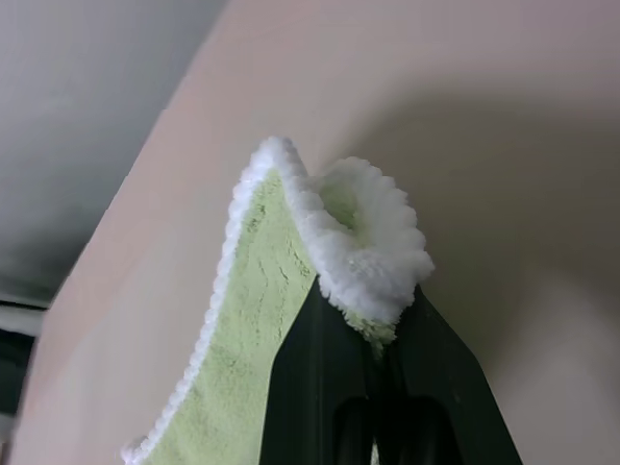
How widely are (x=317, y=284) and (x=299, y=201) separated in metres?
0.03

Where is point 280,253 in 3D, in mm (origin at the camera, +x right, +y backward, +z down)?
(-9, -130, 7)

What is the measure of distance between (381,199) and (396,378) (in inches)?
1.87

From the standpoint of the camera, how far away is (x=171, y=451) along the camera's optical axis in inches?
7.84

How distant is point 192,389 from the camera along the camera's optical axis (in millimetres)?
189

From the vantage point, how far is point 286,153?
0.386ft

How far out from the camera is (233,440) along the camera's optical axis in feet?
0.52

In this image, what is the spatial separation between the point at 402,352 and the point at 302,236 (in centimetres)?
3.5

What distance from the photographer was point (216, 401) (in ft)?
0.56

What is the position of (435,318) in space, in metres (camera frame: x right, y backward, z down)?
(0.020, -0.067, 0.014)

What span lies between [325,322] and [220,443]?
0.13 metres

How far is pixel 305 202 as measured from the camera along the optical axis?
9.7cm

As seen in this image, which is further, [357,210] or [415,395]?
[357,210]

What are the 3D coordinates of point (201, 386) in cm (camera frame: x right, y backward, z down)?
(-4.8, -18.2, 6.8)

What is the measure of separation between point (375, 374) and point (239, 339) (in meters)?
0.10

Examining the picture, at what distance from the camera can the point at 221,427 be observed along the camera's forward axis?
0.17 m

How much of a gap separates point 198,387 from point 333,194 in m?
0.12

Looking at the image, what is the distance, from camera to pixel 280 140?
0.395 feet

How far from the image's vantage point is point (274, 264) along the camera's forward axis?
133 millimetres
